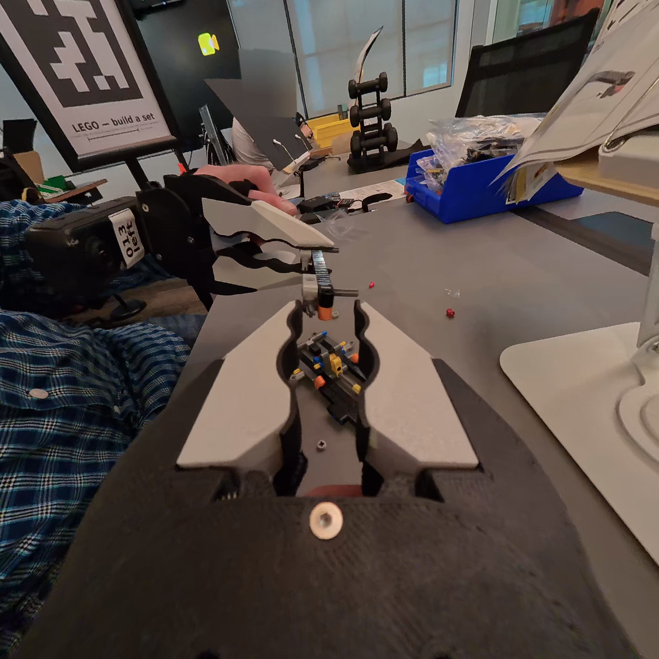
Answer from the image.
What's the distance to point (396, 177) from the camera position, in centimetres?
That's 96.4 centimetres.
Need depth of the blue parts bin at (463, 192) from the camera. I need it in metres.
0.500 metres from the camera.
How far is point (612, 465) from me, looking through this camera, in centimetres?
18.6 centimetres from the camera.
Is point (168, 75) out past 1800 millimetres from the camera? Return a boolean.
True
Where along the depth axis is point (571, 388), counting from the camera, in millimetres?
Close to 234 millimetres.
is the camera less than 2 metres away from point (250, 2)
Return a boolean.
False
